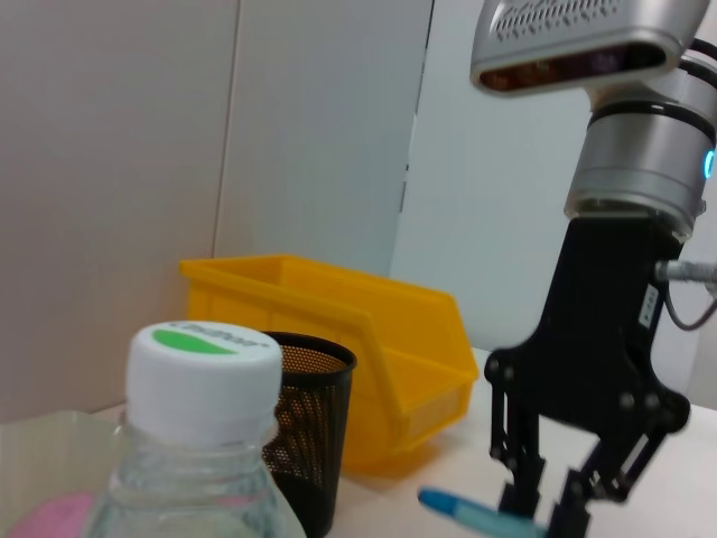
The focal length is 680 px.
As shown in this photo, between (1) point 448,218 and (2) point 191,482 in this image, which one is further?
(1) point 448,218

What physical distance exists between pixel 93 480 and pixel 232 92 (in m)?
0.35

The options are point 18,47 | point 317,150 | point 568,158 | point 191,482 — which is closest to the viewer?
point 191,482

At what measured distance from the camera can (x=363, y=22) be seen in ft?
2.54

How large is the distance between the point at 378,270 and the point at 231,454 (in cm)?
81.8

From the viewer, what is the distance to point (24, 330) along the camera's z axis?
466mm

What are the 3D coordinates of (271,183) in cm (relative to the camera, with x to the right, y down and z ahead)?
(-7.9, -8.8, 68.1)

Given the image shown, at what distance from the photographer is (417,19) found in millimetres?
893

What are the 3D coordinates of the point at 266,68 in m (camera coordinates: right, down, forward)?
(-0.079, -0.188, 0.635)

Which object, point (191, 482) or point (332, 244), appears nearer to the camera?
point (191, 482)

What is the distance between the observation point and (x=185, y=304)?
1.985ft

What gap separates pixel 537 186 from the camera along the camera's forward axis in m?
0.89

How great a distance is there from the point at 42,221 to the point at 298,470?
240 millimetres

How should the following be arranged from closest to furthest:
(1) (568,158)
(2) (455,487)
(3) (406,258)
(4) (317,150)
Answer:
(2) (455,487), (4) (317,150), (1) (568,158), (3) (406,258)

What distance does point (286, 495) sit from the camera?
0.38 meters

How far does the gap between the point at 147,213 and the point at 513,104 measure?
0.53m

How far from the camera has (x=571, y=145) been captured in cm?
86.1

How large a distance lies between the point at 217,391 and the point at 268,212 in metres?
0.56

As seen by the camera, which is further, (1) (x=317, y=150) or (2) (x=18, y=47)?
(1) (x=317, y=150)

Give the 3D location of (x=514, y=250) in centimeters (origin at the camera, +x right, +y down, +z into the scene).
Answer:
(21.7, -2.8, 90.5)

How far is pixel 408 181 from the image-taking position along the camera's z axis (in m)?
0.96

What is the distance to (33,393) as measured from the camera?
48.3cm

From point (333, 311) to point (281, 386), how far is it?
0.12 m
